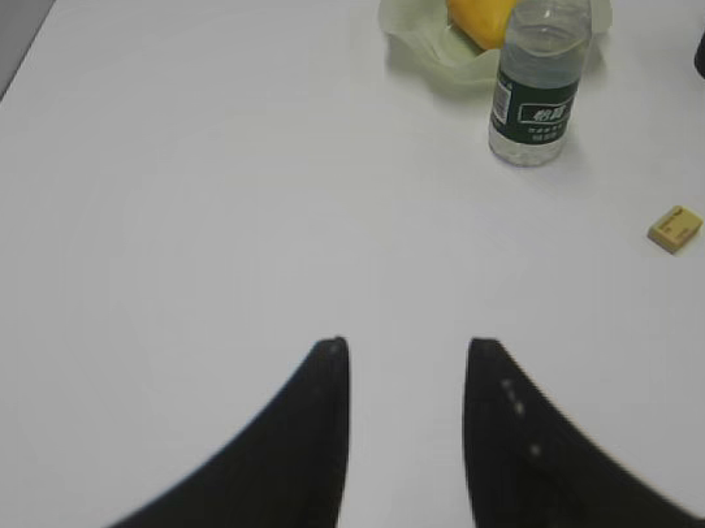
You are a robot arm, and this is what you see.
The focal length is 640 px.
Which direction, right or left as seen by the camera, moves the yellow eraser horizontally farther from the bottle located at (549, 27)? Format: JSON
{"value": "right"}
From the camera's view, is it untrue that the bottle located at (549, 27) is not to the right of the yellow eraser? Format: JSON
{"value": "no"}
